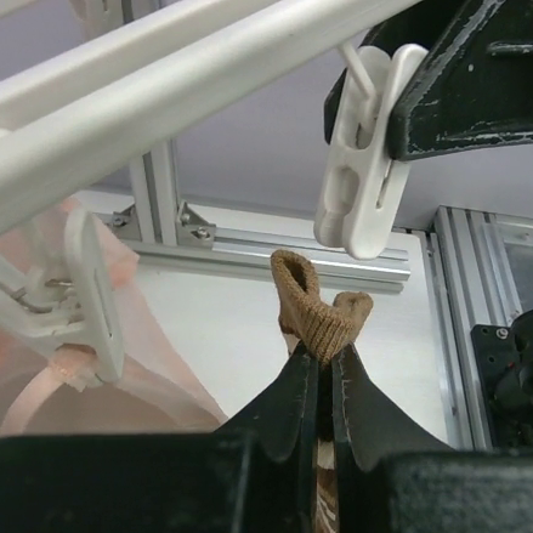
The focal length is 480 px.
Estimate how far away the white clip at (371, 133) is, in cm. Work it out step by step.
Actual size ≈ 5.1 cm
Endpoints: (352, 256), (384, 52)
Size in the image = √((384 − 352)² + (256 − 52)²) = 206 px
Distance from the camera = focal length × actual size ÷ size in the image = 480 × 5.1 ÷ 206 = 11.9 cm
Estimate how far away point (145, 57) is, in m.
0.078
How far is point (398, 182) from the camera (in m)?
0.119
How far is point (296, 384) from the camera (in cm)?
10.5
